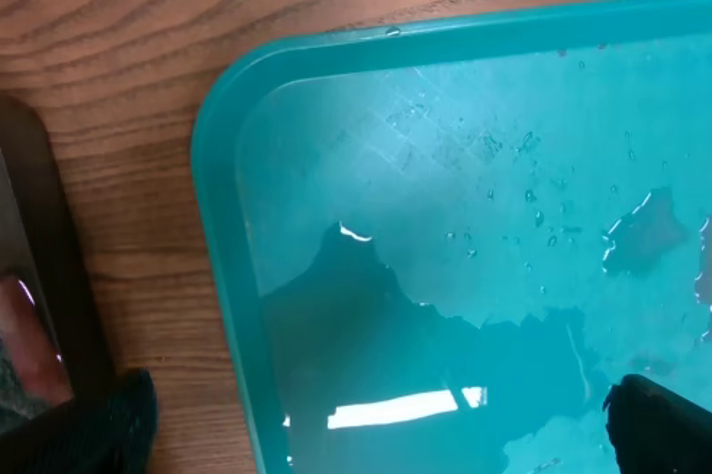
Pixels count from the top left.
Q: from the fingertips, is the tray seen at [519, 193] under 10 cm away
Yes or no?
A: no
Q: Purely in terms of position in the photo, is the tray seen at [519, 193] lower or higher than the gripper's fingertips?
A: higher
